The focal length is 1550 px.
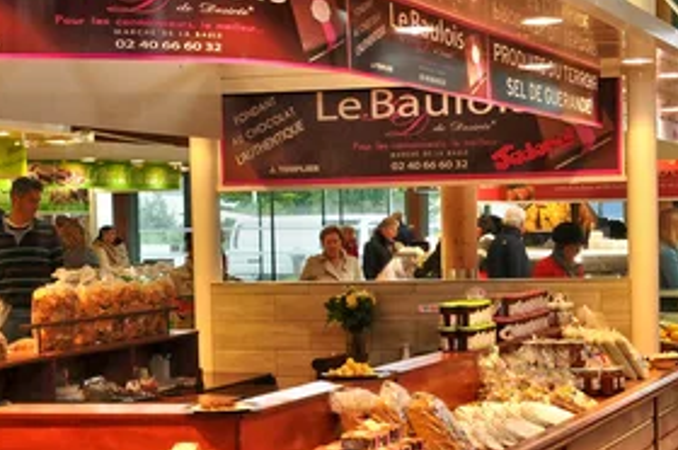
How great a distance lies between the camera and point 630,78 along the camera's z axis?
9.74 meters

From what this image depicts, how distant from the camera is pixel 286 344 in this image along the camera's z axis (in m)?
10.3

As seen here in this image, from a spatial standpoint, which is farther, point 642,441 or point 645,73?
point 645,73

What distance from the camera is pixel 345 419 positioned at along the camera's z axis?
5084 millimetres

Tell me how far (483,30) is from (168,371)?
9.75ft

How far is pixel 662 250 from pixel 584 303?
3.42 metres

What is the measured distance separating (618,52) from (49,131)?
6.12 meters

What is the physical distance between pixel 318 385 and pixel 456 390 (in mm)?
1364

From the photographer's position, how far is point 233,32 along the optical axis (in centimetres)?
579

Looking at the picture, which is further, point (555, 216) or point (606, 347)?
point (555, 216)

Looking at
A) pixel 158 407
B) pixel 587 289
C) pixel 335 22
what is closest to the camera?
pixel 158 407

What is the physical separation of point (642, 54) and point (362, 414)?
4419 mm

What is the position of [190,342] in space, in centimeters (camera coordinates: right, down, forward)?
(-92, 73, 970)

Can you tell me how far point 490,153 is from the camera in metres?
9.84

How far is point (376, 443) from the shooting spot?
4.73 metres

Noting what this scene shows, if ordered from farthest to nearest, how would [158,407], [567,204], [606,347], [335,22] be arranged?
[567,204], [606,347], [335,22], [158,407]

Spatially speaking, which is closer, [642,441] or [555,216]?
[642,441]

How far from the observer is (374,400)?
17.0 ft

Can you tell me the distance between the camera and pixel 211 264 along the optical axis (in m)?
10.3

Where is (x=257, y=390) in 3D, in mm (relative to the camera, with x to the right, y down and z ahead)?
(-451, 925, 8692)

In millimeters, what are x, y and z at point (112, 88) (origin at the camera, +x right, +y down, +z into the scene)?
(-1288, -778, 9098)

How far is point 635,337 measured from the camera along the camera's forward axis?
947 centimetres

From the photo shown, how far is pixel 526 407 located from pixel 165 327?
3771 millimetres
